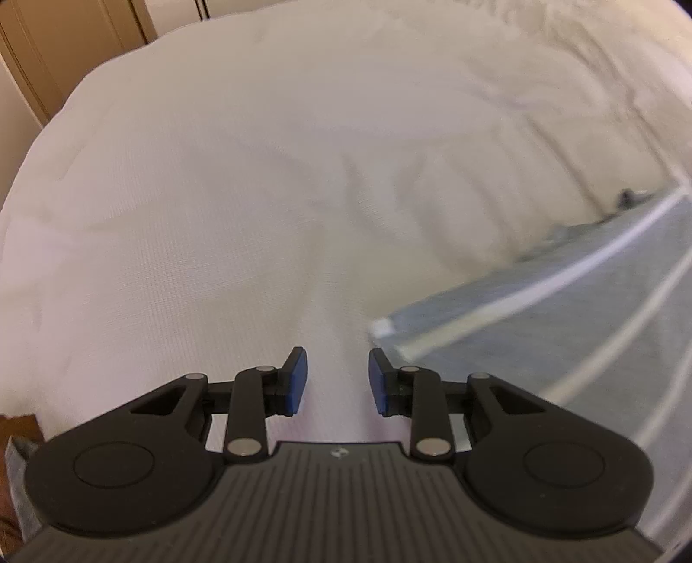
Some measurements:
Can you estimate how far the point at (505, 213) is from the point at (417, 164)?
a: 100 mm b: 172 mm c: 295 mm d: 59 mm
a
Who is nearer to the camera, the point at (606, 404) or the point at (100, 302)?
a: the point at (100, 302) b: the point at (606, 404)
b
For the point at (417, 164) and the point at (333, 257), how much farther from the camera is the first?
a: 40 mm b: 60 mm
a
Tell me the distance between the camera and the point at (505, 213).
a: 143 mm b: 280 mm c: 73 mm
b
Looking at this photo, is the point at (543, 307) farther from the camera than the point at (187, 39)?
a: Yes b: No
b
